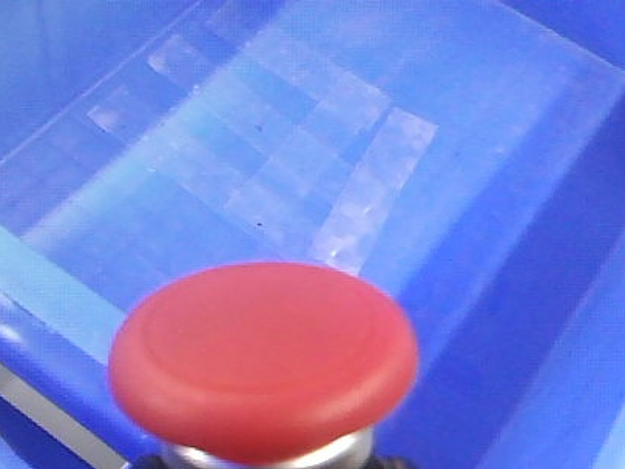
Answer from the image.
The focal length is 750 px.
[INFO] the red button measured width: 38 mm.
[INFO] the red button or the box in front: The red button.
